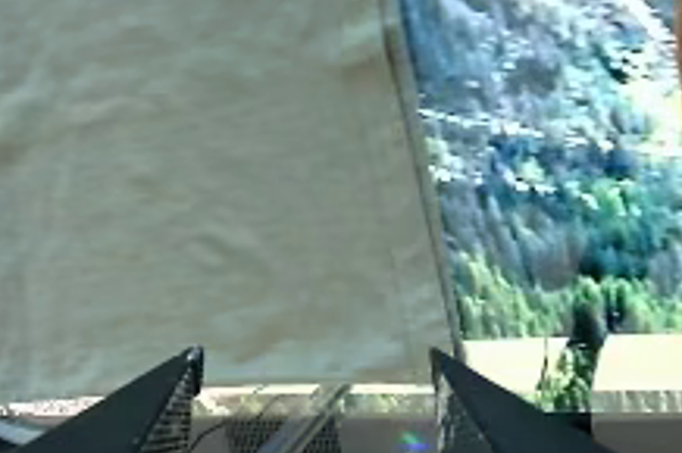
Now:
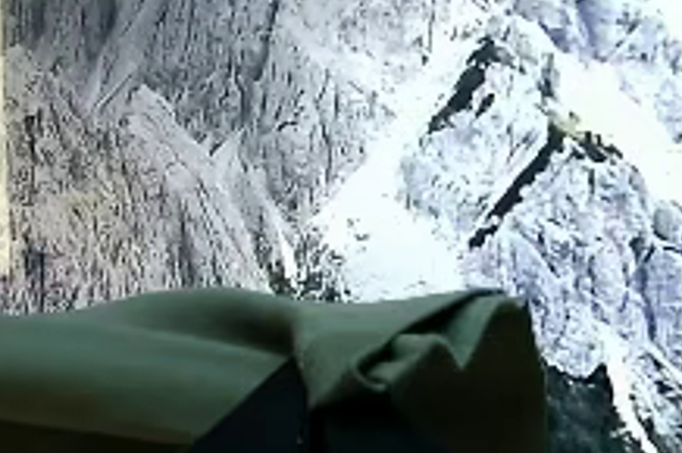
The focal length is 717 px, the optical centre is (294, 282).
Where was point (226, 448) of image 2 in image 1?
on the gripper
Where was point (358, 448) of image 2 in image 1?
on the gripper
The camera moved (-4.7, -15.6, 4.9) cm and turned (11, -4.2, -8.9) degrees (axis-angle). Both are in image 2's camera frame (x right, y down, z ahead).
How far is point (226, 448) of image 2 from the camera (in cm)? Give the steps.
Same point in image 1: it moves with the camera, so can't triangulate
Depth ~ 11.3 cm
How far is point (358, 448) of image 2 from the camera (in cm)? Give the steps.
Same point in image 1: it moves with the camera, so can't triangulate
Depth ~ 11.5 cm
